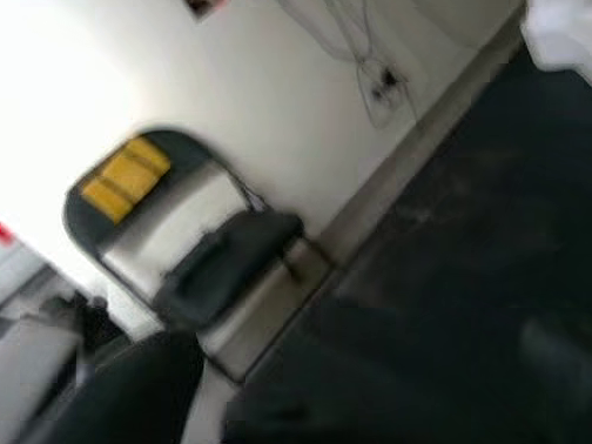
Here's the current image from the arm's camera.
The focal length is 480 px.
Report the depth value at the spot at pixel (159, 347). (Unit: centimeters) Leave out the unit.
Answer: 9.0
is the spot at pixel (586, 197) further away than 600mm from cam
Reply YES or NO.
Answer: NO
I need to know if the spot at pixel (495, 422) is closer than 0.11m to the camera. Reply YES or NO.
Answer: NO
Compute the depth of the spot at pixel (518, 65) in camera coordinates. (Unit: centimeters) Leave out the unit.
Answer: 42.0
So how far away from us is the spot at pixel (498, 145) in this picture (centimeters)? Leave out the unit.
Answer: 35.7
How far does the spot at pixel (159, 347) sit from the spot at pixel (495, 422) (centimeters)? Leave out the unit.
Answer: 17.8
